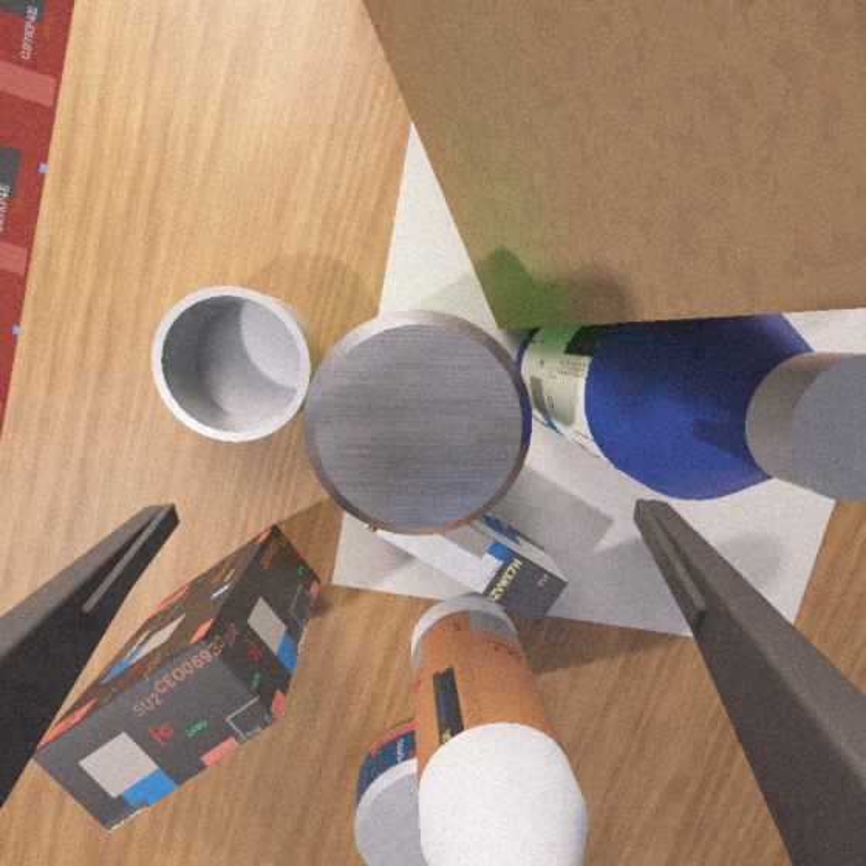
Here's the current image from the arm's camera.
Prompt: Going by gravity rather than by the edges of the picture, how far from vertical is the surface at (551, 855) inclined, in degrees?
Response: 28

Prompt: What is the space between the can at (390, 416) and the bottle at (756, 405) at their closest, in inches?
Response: 0.8

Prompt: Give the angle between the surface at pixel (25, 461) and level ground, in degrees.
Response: 0

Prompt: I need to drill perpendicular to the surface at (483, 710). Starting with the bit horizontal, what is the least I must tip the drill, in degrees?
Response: 0

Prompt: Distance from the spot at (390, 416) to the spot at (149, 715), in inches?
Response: 5.2

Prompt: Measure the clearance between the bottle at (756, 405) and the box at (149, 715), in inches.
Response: 5.6

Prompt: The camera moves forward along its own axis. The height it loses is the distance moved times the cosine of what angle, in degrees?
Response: 11

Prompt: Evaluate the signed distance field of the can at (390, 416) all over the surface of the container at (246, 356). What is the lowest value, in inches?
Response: 0.4

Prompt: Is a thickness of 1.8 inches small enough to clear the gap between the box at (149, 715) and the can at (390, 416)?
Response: Yes.

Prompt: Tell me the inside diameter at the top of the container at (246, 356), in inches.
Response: 2.3

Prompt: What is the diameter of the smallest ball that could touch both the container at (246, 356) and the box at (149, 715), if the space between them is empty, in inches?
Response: 2.0

